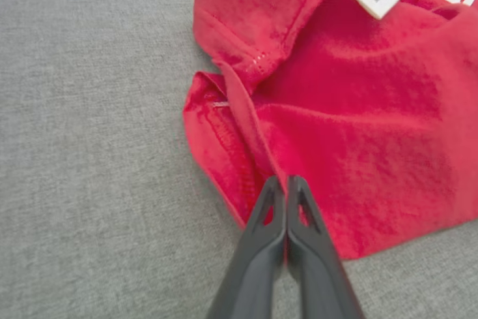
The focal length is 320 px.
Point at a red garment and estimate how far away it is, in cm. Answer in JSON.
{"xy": [441, 111], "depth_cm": 12.5}
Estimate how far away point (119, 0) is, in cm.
20.7
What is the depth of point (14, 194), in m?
0.114
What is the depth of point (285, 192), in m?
0.094
